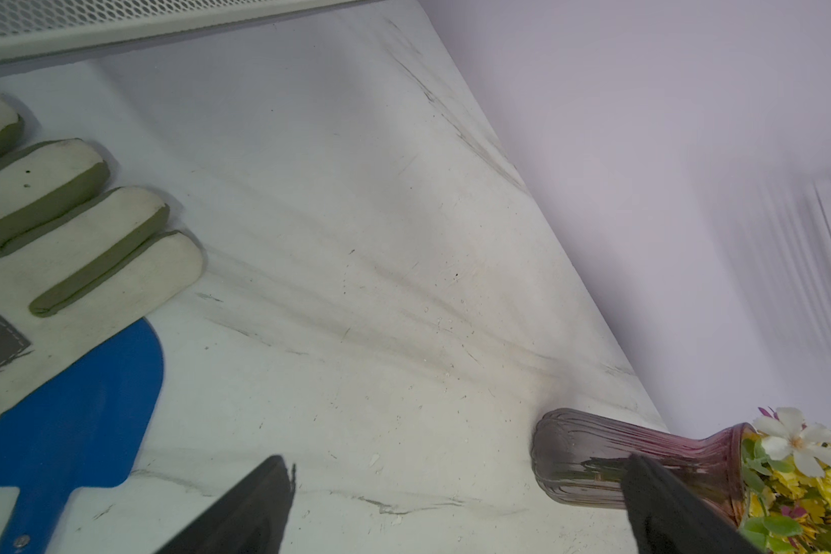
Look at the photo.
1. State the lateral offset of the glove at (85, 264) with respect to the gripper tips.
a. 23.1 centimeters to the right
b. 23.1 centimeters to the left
b.
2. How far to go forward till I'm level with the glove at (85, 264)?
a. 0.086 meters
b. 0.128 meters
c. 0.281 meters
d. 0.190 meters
b.
